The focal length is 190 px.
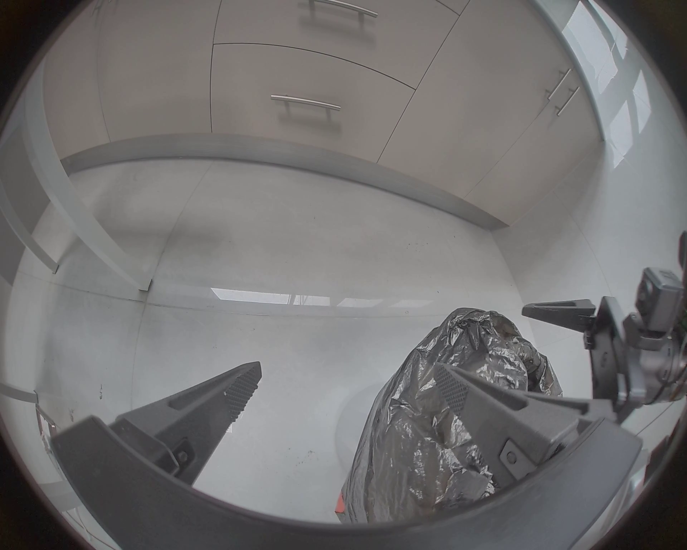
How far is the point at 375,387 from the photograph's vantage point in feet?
1.007

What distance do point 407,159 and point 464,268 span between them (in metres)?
0.404

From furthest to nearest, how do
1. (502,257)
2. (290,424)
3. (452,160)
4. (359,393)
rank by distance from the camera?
(502,257)
(452,160)
(359,393)
(290,424)

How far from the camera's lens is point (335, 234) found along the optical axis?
44.5cm

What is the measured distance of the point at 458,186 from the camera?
544 mm

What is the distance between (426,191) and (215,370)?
30.71 inches

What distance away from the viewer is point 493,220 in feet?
2.432

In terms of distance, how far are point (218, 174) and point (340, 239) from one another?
0.393 meters

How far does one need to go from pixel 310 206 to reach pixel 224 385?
459 millimetres

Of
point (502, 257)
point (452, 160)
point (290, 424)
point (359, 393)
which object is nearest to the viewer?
point (290, 424)

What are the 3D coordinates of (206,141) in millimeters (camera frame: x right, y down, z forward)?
(-372, -369, 365)

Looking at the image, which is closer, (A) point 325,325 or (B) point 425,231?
(A) point 325,325

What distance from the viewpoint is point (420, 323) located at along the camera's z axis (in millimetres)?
406

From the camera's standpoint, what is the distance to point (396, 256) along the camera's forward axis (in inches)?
18.89

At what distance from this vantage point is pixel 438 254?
555mm

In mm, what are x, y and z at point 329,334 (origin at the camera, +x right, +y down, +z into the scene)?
(-25, 107, 327)

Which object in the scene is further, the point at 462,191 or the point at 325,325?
the point at 462,191

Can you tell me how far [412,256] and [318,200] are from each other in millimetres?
301

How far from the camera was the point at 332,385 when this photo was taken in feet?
0.940

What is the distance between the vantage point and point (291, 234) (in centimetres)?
40.2

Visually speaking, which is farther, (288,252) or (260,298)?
(288,252)

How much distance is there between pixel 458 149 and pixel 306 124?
1.416 ft

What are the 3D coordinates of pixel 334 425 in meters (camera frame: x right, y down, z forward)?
(-0.014, 0.246, 0.253)
